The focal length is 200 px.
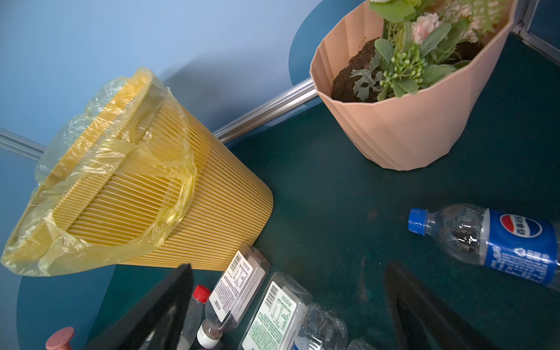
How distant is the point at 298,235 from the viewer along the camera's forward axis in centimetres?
36.8

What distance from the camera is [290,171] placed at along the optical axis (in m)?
0.45

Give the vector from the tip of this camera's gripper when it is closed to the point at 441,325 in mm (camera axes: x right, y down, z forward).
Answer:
(51, -2, -33)

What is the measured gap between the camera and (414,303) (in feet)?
0.24

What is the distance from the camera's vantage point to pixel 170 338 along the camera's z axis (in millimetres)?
80

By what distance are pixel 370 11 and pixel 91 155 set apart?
384 millimetres

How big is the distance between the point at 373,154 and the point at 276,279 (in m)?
0.24

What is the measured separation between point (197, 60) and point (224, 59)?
58 millimetres

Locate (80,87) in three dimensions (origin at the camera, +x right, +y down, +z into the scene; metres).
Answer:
(-0.471, -0.157, 0.456)

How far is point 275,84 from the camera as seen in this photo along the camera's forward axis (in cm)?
46.4

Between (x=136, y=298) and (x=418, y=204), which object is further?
(x=136, y=298)

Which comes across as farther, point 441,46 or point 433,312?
point 441,46

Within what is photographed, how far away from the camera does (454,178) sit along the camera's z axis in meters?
0.28

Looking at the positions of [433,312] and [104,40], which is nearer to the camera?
[433,312]

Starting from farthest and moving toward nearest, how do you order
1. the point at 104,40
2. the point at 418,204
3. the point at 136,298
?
the point at 136,298 → the point at 104,40 → the point at 418,204

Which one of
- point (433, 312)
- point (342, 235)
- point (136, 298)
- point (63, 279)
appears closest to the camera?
point (433, 312)

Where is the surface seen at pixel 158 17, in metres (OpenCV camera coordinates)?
(-0.225, -0.243, 0.356)

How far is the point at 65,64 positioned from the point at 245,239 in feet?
1.68

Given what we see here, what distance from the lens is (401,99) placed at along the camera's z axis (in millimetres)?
180

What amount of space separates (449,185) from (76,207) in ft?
1.47

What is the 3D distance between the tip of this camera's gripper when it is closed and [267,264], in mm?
299

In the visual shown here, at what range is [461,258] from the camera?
0.22 m

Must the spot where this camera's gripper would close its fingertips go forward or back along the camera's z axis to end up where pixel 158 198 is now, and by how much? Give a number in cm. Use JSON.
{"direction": "forward", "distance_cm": 13.9}

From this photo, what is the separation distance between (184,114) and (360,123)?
0.731ft

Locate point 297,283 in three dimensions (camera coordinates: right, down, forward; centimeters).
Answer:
(2.5, 19.2, 32.6)

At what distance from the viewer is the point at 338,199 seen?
0.36 meters

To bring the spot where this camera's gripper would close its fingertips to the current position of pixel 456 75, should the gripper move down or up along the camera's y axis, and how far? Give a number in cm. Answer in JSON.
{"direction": "up", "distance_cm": 11.6}
